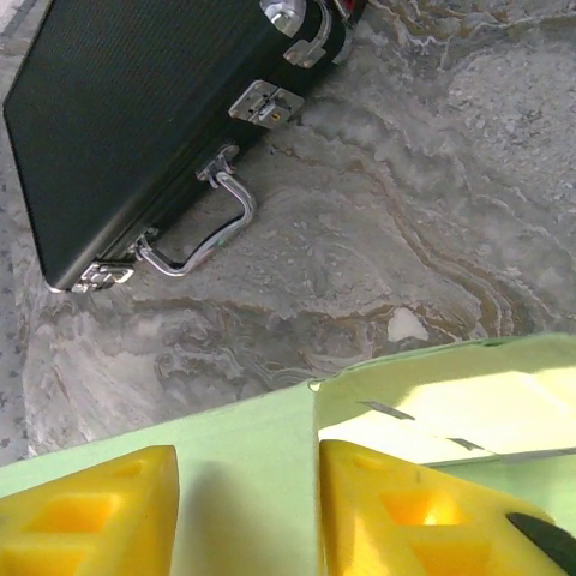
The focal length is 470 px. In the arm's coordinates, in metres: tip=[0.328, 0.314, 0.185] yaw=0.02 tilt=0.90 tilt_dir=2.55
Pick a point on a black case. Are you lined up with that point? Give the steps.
Black case: pixel (127, 89)
Spot straight below the gripper: (248, 465)
Error right in the image ~ -0.193 m
Error up in the image ~ 0.169 m
Image right, in the arm's axes = (cos(yaw), sin(yaw)) = (cos(0.02), sin(0.02)) = (1.000, 0.020)
Image up, in the arm's axes = (-sin(yaw), cos(yaw)) = (-0.020, 1.000)
Move = error right * image right + error up * image up = -0.193 * (1.000, 0.020) + 0.169 * (-0.020, 1.000) = (-0.196, 0.165) m
New position = tip + move = (0.328, 0.314) + (-0.196, 0.165) = (0.132, 0.479) m
Length of the move = sqrt((-0.196)**2 + 0.165**2) = 0.256 m
Lined up (within 0.02 m)? 0.256 >= 0.02, so no
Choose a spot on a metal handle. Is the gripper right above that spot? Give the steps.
Metal handle: pixel (221, 179)
Spot straight below the gripper: (248, 465)
Error right in the image ~ -0.149 m
Error up in the image ~ 0.108 m
Image right, in the arm's axes = (cos(yaw), sin(yaw)) = (cos(0.02), sin(0.02)) = (1.000, 0.020)
Image up, in the arm's axes = (-sin(yaw), cos(yaw)) = (-0.020, 1.000)
Move = error right * image right + error up * image up = -0.149 * (1.000, 0.020) + 0.108 * (-0.020, 1.000) = (-0.151, 0.105) m
New position = tip + move = (0.328, 0.314) + (-0.151, 0.105) = (0.177, 0.419) m
Length of the move = sqrt((-0.151)**2 + 0.105**2) = 0.184 m
Lined up (within 0.02 m)? 0.184 >= 0.02, so no
